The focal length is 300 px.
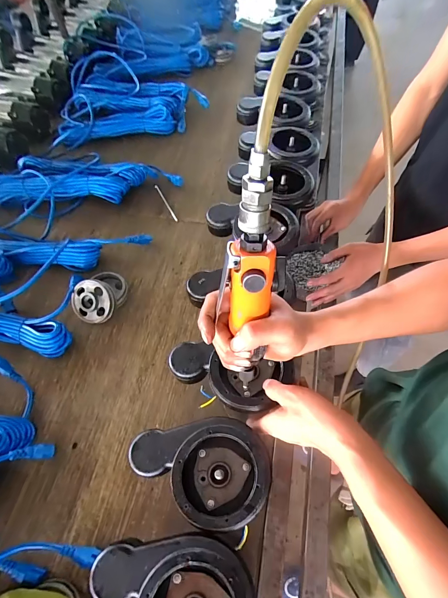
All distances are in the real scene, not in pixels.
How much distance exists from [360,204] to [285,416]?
59.4 cm

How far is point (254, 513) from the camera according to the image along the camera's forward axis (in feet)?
0.968

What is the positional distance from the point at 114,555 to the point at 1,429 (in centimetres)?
35.1

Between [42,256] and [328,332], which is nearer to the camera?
[328,332]

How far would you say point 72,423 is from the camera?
55.2cm

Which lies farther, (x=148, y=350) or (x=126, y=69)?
(x=126, y=69)

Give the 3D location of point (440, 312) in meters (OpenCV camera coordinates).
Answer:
(0.249, 0.019, 0.320)

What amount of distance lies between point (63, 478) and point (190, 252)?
0.544 m

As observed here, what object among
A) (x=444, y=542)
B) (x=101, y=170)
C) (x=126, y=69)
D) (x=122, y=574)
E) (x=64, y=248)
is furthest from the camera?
(x=126, y=69)

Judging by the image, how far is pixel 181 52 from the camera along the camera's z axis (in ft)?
4.524

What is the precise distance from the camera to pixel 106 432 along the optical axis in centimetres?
53.8

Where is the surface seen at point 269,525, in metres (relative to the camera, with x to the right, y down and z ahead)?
(0.074, 0.367, 0.424)

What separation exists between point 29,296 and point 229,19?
5.370 feet

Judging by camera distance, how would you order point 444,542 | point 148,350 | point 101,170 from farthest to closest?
point 101,170
point 148,350
point 444,542

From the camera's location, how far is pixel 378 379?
44.8 centimetres

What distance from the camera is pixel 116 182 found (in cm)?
87.3

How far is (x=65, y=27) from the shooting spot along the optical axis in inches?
54.36

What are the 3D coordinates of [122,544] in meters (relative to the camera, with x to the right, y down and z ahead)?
(-0.109, 0.267, 0.294)

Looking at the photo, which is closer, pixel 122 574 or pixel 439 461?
pixel 439 461

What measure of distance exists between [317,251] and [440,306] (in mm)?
412

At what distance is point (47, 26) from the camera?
4.549ft

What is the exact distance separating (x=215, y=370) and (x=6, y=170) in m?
1.034

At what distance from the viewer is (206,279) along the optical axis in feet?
1.605
